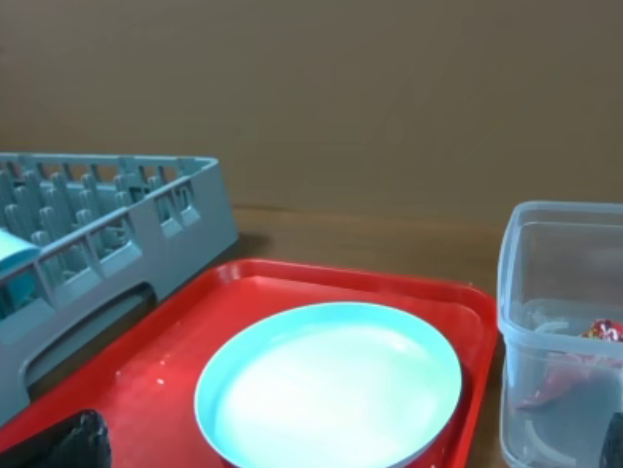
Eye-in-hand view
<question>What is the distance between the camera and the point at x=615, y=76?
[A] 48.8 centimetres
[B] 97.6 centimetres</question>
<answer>[A]</answer>
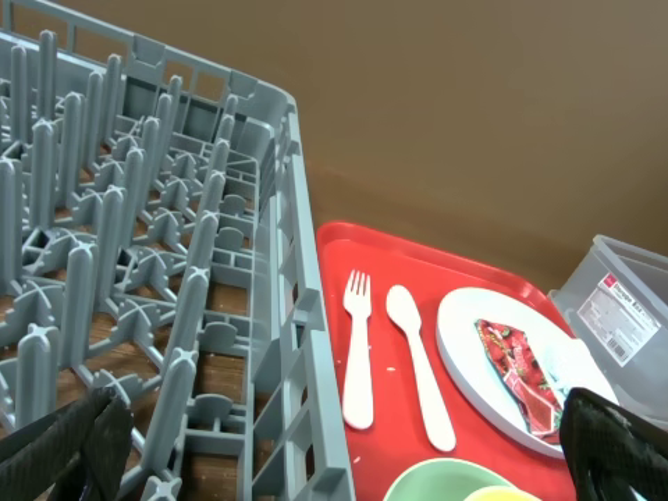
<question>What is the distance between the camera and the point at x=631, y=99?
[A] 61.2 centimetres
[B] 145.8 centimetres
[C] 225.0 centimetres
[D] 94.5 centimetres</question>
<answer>[A]</answer>
